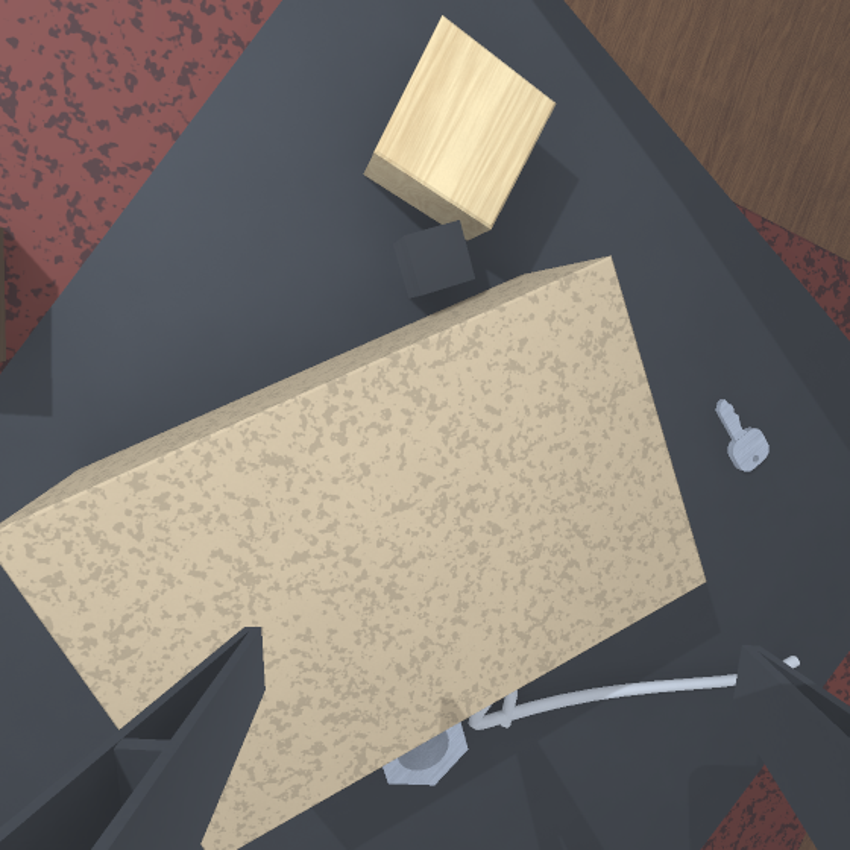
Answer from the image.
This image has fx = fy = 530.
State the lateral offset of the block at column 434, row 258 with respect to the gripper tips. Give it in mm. Close to 14 mm to the left.
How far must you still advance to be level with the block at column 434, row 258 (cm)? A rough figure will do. 12 cm or so.
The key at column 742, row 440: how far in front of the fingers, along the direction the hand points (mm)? 186 mm or so.
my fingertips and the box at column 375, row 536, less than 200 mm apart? yes
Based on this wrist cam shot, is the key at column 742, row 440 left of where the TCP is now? no
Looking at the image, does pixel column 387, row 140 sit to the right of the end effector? no
